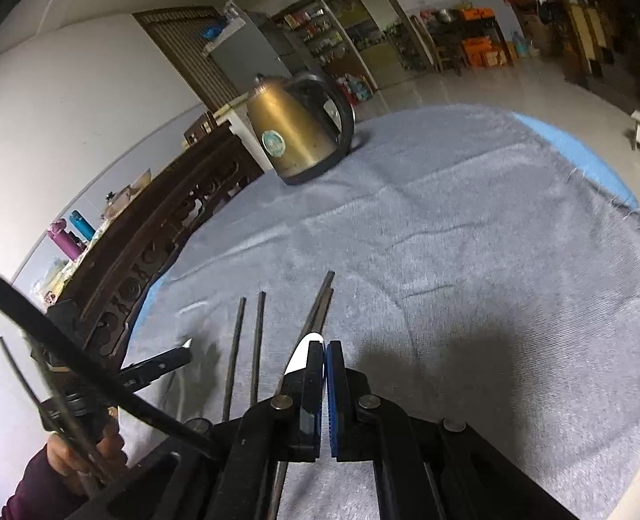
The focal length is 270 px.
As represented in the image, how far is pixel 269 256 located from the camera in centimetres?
38.3

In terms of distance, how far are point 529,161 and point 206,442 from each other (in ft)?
1.217

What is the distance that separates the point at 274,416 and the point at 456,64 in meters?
4.288

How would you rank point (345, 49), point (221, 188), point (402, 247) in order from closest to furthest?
point (402, 247) < point (221, 188) < point (345, 49)

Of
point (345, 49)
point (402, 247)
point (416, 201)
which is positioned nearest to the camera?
point (402, 247)

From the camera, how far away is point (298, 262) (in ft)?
1.090

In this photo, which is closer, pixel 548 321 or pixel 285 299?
pixel 548 321

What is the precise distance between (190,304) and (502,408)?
446 millimetres

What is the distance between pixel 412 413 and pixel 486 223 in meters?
0.180

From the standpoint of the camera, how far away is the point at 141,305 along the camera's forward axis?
552 millimetres

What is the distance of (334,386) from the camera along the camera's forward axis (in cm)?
8.7

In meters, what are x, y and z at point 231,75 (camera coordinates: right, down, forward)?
(-0.969, -2.070, 2.398)

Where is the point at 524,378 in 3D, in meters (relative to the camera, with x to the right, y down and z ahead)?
(0.128, 0.071, 0.122)

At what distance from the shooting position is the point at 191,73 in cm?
202.3

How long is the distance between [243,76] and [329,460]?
3.232 metres

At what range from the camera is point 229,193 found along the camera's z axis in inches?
35.26

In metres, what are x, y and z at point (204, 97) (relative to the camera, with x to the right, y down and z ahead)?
(-1.126, -1.619, 2.164)

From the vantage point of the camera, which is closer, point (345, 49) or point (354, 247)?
point (354, 247)

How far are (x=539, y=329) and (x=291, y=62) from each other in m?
3.253

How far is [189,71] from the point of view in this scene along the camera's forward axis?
2.008 m

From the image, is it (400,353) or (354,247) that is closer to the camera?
(400,353)

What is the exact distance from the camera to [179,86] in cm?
190.4

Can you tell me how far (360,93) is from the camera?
3481 millimetres
